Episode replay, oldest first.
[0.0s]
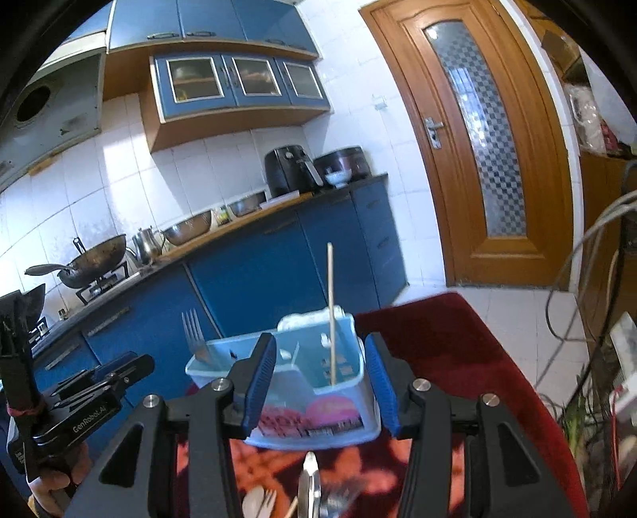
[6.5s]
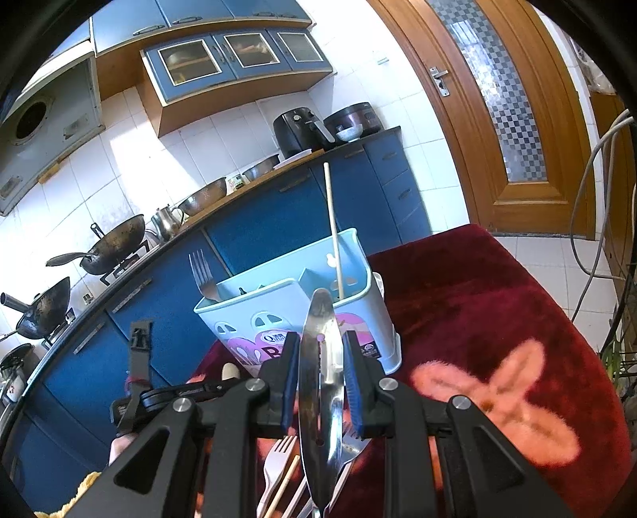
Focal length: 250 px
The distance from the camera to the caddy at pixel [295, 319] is 21.4 cm.
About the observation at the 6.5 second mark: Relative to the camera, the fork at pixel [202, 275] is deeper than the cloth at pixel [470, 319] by 4.5 cm.
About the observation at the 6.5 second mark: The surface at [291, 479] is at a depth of 16.2 cm.
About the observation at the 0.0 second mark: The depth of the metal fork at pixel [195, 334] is 26.5 cm.
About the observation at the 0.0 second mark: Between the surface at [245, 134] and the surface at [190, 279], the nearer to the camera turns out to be the surface at [190, 279].
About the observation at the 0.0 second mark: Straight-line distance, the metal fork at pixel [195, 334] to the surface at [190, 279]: 45.2 cm.
